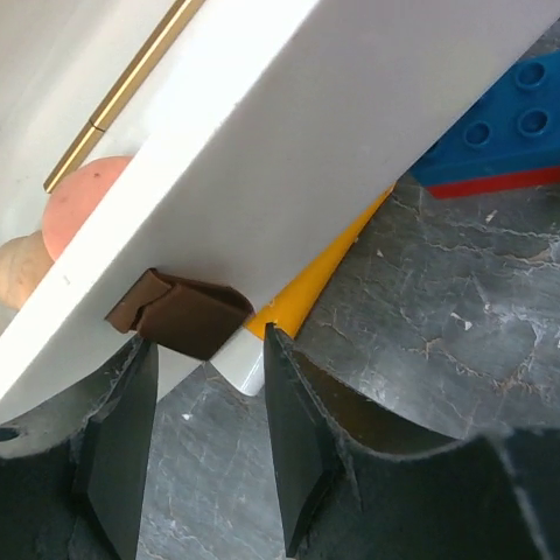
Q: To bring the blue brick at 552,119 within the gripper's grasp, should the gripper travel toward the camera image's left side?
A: no
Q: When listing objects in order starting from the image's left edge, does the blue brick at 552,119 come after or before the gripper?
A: after
